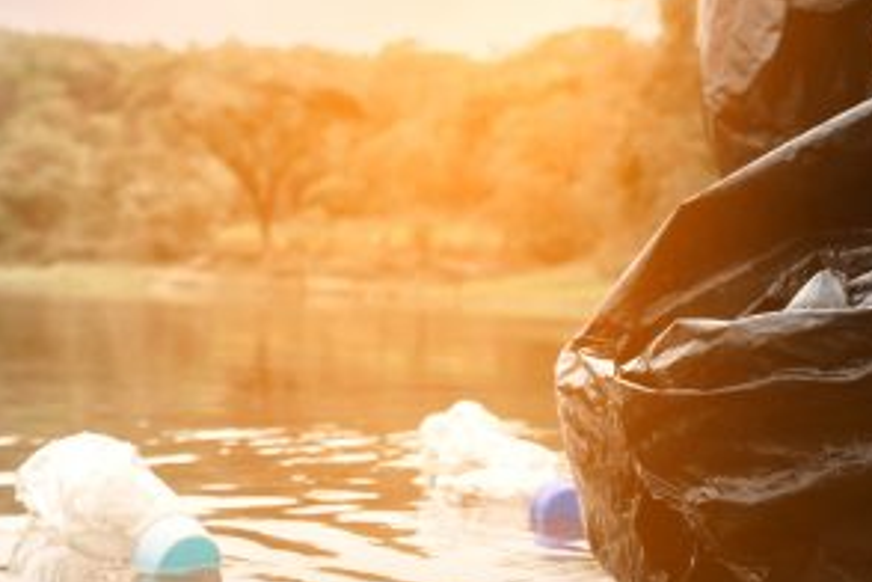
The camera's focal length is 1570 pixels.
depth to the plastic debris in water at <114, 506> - 0.924 m
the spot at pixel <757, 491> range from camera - 0.693 m
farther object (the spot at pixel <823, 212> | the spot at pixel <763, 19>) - the spot at pixel <763, 19>
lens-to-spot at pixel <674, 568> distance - 0.754 m
